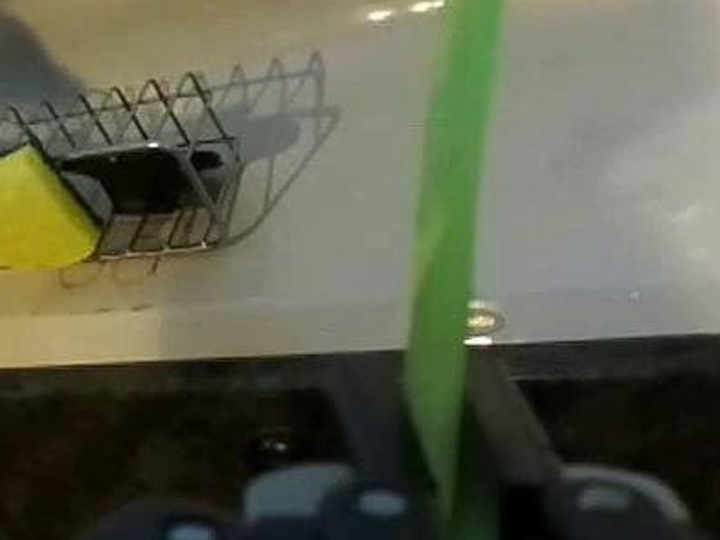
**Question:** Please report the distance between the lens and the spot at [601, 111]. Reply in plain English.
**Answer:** Roughly 64.6 centimeters.

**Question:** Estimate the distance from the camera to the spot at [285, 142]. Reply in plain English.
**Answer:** The camera is 71.8 centimeters from the spot at [285, 142].

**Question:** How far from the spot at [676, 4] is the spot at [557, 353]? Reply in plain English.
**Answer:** 18.9 centimeters

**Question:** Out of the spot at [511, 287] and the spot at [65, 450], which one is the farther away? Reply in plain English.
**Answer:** The spot at [65, 450] is further away.

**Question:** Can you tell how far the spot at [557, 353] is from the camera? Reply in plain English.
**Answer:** Its depth is about 57.7 centimeters.

